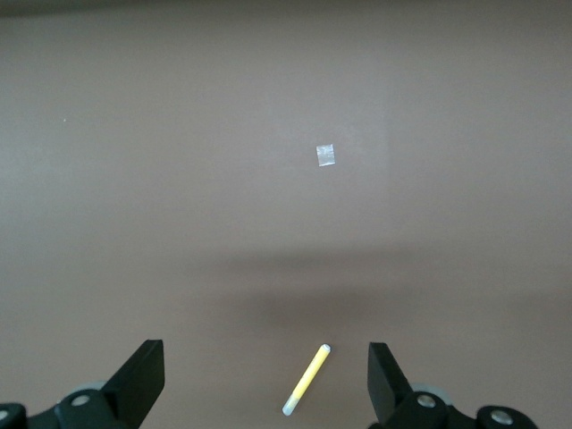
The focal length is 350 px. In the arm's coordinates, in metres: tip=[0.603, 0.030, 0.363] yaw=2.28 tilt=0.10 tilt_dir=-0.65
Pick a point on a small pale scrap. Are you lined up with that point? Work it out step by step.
Small pale scrap: at (326, 158)
Going straight down, the gripper lands at: (305, 232)
Error right in the picture ~ 0.033 m
Error up in the picture ~ 0.112 m
Picture right, in the arm's axes = (cos(yaw), sin(yaw)) = (cos(2.28), sin(2.28)) = (-0.651, 0.759)
Picture up, in the arm's axes = (-sin(yaw), cos(yaw)) = (-0.759, -0.651)
Move = error right * picture right + error up * picture up = 0.033 * (-0.651, 0.759) + 0.112 * (-0.759, -0.651) = (-0.106, -0.048) m
New position = tip + move = (0.603, 0.030) + (-0.106, -0.048) = (0.497, -0.018) m
Length of the move = sqrt((-0.106)**2 + (-0.048)**2) = 0.116 m
Lined up (within 0.02 m)? 0.116 >= 0.02, so no
